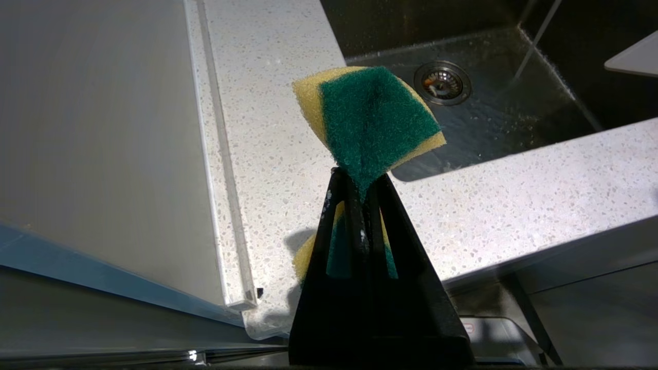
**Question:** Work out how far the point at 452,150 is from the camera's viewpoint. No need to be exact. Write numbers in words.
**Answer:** fifty-nine centimetres

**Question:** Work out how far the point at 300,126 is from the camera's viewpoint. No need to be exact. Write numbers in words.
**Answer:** thirty-six centimetres

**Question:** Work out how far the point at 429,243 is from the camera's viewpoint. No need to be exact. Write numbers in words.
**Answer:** thirty centimetres

